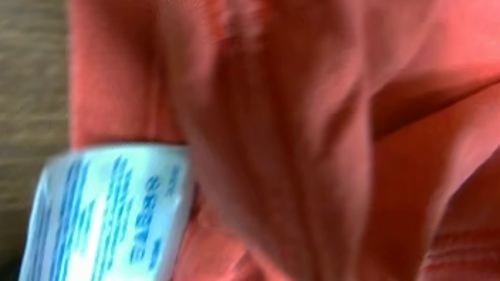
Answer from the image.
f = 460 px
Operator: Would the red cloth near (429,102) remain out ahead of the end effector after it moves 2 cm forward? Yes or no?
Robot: Yes.
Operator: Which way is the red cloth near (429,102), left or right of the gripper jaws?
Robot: Right.
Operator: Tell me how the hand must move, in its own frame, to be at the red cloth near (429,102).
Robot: 3.4 cm right, 2.1 cm up, 3.0 cm forward.
